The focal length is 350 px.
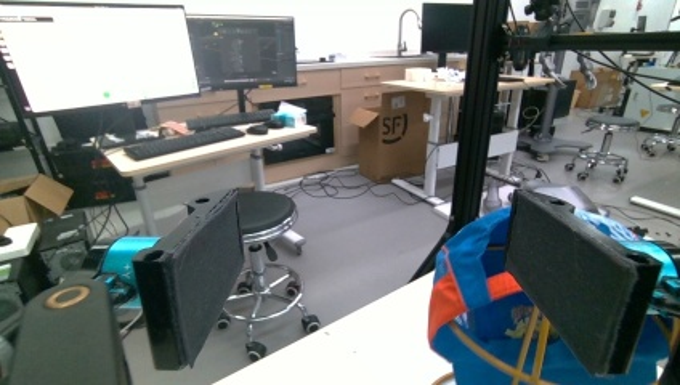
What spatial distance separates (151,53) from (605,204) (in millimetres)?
2624

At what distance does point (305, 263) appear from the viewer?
1684mm

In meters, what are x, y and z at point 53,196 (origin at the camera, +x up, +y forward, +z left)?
(-0.030, 2.019, 1.670)

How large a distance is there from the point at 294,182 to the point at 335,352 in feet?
7.443

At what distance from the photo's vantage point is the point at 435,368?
0.415 m

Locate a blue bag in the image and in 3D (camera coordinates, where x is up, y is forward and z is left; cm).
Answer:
(481, 295), at (-6.7, 22.1, -9.2)

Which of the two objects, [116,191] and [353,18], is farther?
[353,18]

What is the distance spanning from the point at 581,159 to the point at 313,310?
271.1 centimetres

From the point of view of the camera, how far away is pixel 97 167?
226.3 centimetres

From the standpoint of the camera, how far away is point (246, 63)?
5.357ft

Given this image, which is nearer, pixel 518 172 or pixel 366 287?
pixel 366 287

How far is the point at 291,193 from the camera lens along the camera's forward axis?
2474 mm

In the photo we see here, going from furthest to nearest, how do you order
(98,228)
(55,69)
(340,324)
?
(98,228), (55,69), (340,324)

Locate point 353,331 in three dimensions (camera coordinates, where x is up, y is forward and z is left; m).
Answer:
(-0.193, 0.478, -0.021)

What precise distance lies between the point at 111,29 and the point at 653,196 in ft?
10.231

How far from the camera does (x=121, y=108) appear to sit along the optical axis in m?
1.416

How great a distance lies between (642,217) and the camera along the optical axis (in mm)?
2004

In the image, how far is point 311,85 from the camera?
8.414ft
